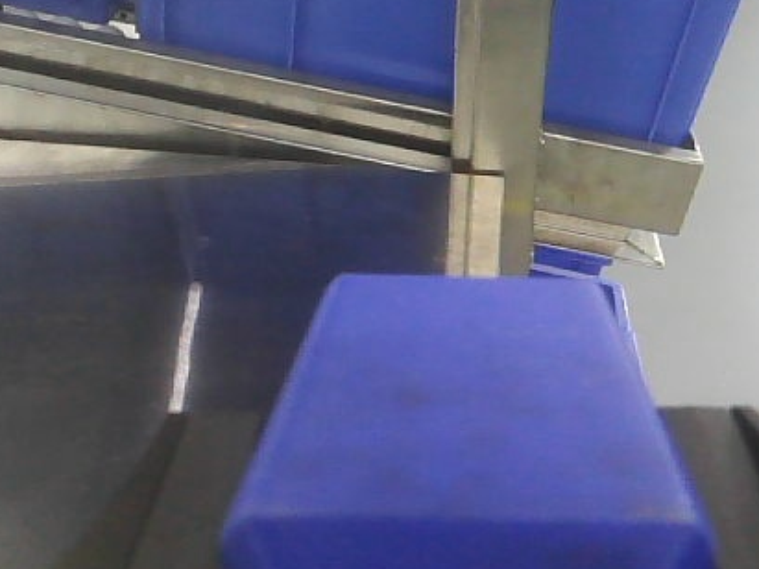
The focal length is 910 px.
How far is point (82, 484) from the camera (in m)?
0.386
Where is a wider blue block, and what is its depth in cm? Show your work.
Position in the image: (466, 516)
Edge pixels: (242, 486), (687, 486)
Size in pixels = 687 - 242 = 445 px
Actual size ≈ 3.7 cm
Depth = focal length × actual size / size in pixels = 910 × 3.7 / 445 = 7.6 cm
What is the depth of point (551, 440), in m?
0.084
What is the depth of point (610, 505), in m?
0.074
